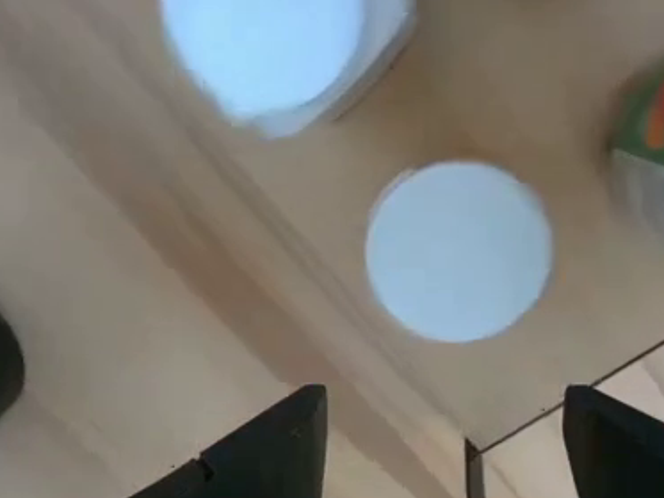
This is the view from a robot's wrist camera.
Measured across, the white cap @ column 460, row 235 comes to 4.5 centimeters.
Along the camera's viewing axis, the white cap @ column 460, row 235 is 14.0 centimeters out.
